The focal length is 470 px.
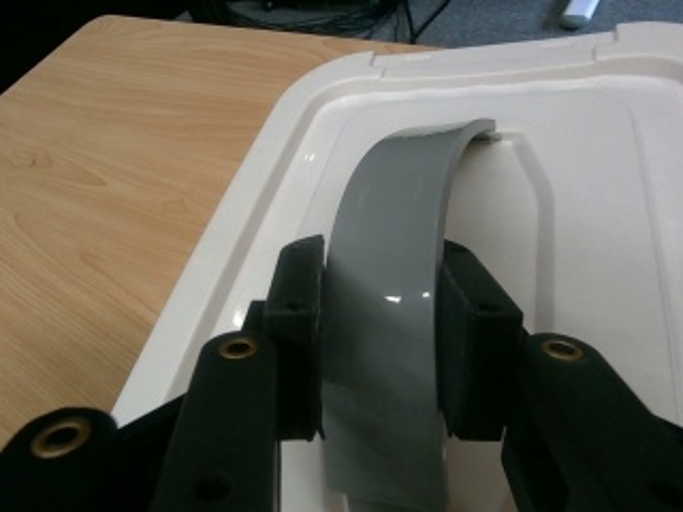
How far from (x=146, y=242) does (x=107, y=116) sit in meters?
0.164

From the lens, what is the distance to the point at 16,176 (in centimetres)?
37.1

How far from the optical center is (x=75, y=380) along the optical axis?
0.246 metres

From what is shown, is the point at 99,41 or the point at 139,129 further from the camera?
the point at 99,41

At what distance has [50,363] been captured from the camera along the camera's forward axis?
0.256 metres

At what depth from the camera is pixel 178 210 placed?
11.92 inches

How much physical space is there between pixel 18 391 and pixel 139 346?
7.4 centimetres

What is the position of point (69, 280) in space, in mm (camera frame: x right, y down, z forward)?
(-174, 16, 290)

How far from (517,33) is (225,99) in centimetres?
118.4

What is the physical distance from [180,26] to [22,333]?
328 mm

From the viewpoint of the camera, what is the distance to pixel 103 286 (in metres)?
0.280

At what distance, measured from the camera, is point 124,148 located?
1.171 ft

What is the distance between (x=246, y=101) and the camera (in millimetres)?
354

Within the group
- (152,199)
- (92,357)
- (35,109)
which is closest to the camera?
(92,357)

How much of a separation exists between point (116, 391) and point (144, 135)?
8.29 inches

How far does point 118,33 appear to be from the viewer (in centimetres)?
47.5

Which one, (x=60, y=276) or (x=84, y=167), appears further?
(x=84, y=167)

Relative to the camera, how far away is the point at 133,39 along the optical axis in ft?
1.504

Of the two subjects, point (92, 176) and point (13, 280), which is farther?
point (92, 176)

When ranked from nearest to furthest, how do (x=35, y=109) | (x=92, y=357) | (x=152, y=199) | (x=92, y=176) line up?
(x=92, y=357)
(x=152, y=199)
(x=92, y=176)
(x=35, y=109)

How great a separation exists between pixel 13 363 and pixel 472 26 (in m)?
1.416

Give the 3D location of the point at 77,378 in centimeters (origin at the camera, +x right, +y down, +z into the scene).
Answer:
(-14.4, 6.7, 24.7)

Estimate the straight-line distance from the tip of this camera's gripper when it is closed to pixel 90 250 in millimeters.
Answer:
254

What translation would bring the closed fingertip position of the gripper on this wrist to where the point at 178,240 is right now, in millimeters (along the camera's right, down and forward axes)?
(-108, -16, 176)

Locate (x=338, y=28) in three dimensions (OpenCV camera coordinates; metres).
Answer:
(-0.011, -0.722, 1.467)

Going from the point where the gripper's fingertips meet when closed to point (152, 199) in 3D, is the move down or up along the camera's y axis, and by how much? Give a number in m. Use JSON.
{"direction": "up", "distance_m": 0.045}
